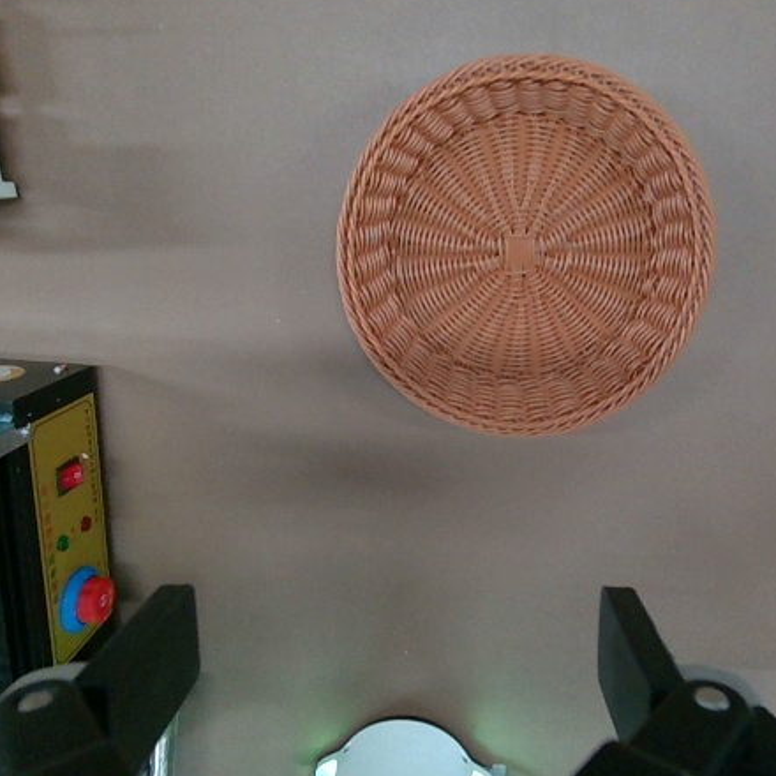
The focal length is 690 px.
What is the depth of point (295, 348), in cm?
61.4
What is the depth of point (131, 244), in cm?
59.7
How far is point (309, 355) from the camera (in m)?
0.616
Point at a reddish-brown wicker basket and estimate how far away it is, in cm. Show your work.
Location: (529, 231)
Opposite edges: (526, 57), (526, 434)
Apparent size = 434 - 57 = 377 px
True size ≈ 28.9 cm
Distance from the camera = focal length · true size / apparent size = 690 · 28.9 / 377 = 52.9 cm
